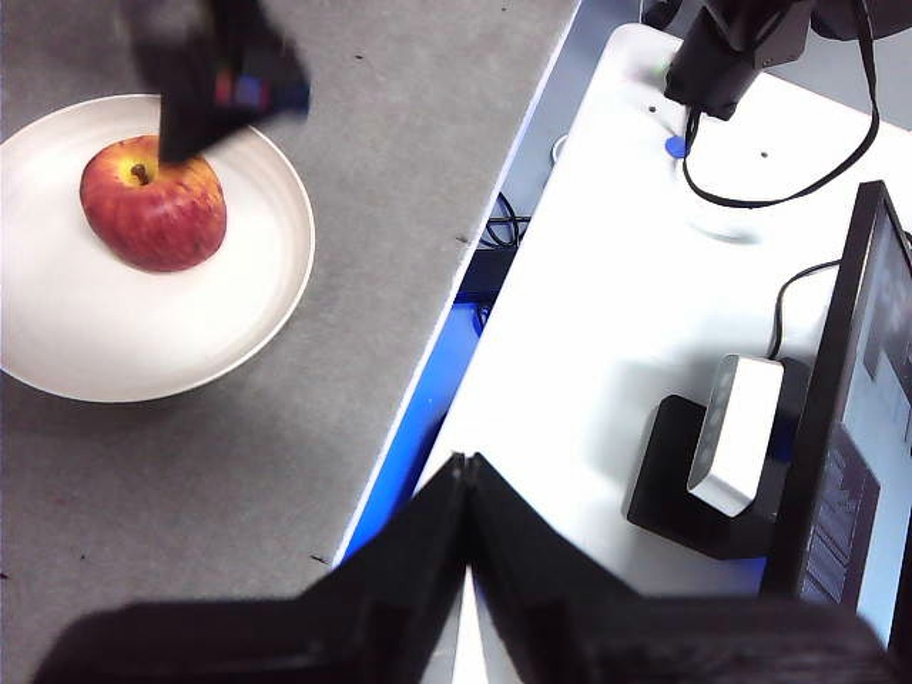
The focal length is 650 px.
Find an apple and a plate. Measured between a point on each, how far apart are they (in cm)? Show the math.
Apple: pixel (160, 214), depth ≈ 37.0 cm
Plate: pixel (100, 328), depth ≈ 37.8 cm
Gap in the image plane ≈ 7.5 cm
Depth gap = 37.8 - 37.0 = 0.8 cm
Total distance = sqrt(gap in the image plane^2 + depth gap^2) = sqrt(7.5^2 + 0.8^2) = 7.5 cm
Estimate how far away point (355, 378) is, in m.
0.398
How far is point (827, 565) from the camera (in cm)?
32.7
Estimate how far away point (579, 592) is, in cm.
7.9
